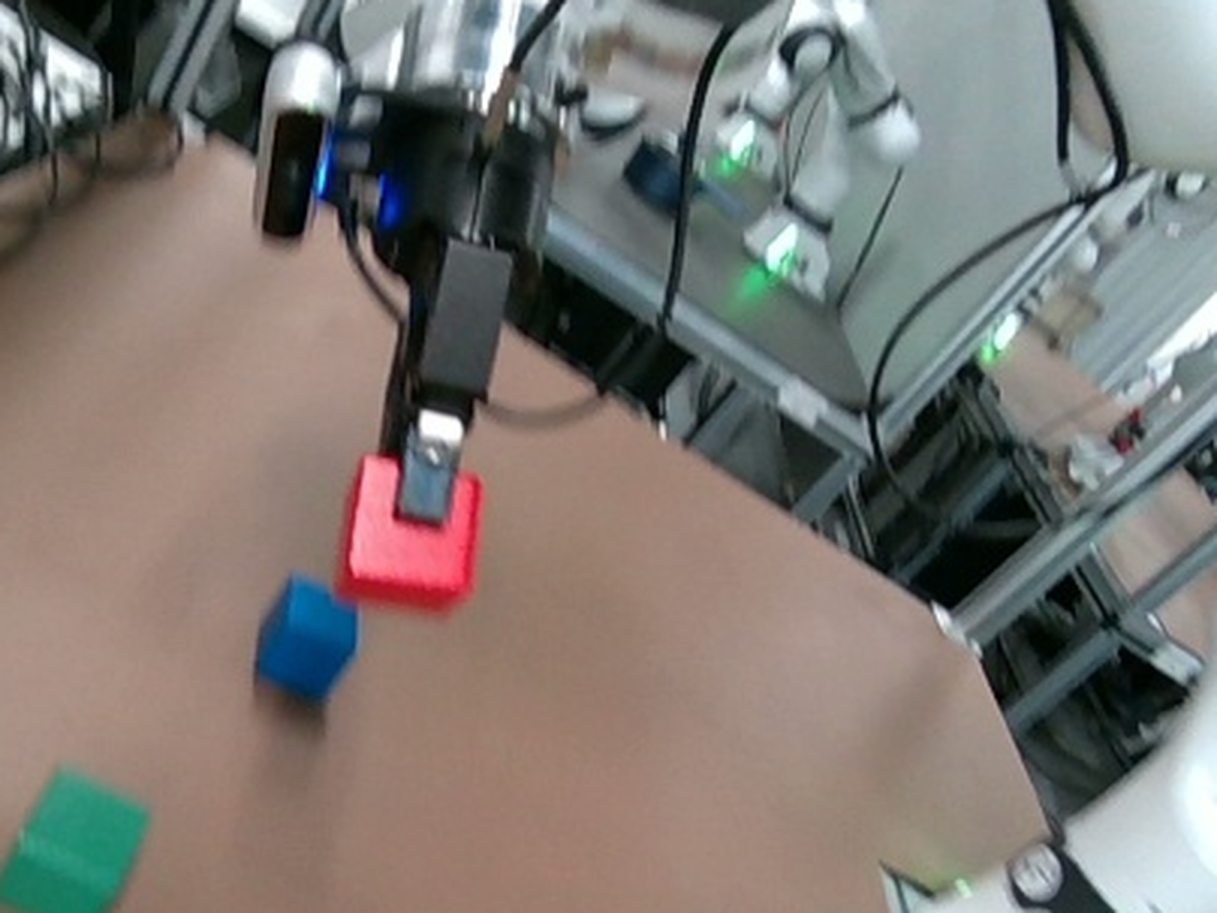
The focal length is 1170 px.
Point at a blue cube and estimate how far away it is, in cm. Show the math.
Location: (305, 637)
Edge pixels: (267, 621), (348, 661)
Span in pixels = sqrt((348 - 267)^2 + (661 - 621)^2) = 90 px
True span ≈ 5.6 cm
Depth = focal length * true span / span in pixels = 1170 * 5.6 / 90 = 72.8 cm
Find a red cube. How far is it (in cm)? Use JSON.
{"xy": [408, 531], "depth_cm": 49.4}
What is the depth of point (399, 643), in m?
0.846
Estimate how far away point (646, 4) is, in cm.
49.7
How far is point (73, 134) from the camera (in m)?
1.160
